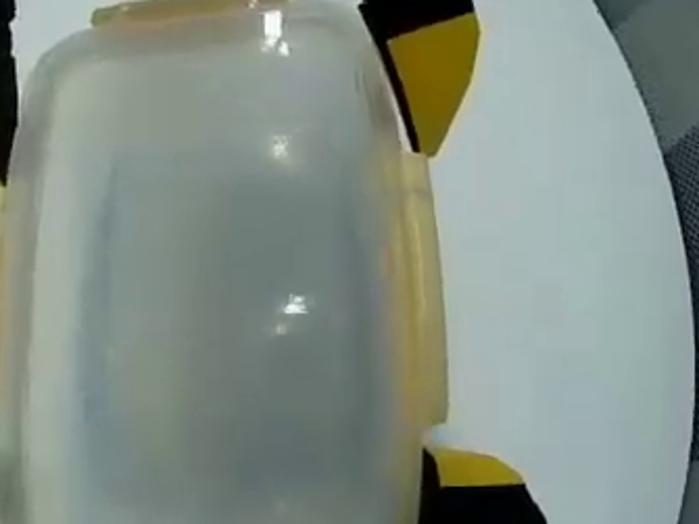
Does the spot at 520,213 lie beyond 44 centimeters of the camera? No
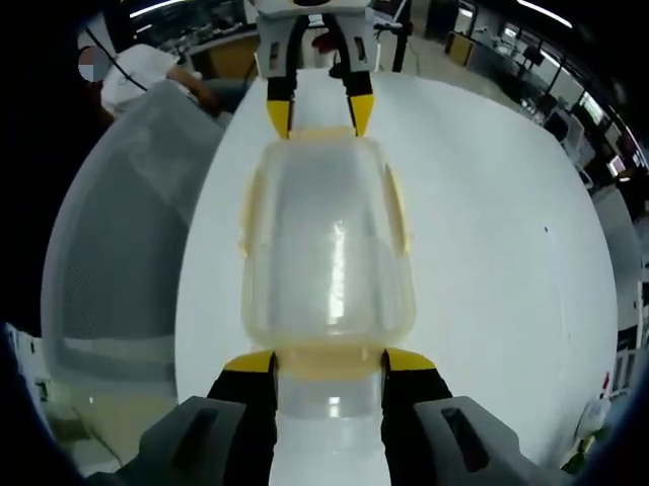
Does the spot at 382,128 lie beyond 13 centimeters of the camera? Yes
